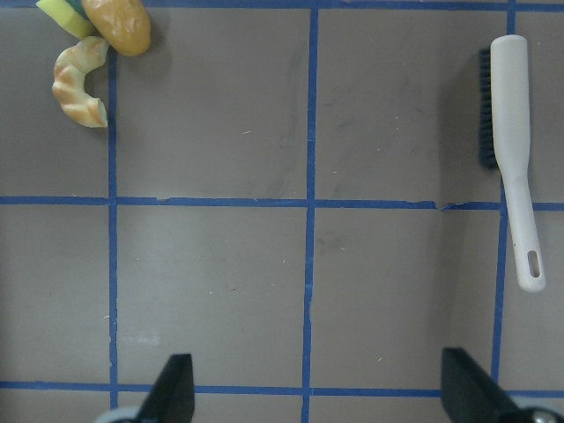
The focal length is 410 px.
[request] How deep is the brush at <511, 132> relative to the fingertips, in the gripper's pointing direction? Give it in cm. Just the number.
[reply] 29.6
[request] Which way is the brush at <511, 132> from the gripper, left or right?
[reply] right
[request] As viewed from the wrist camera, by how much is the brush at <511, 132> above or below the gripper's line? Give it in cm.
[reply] 11.5 up
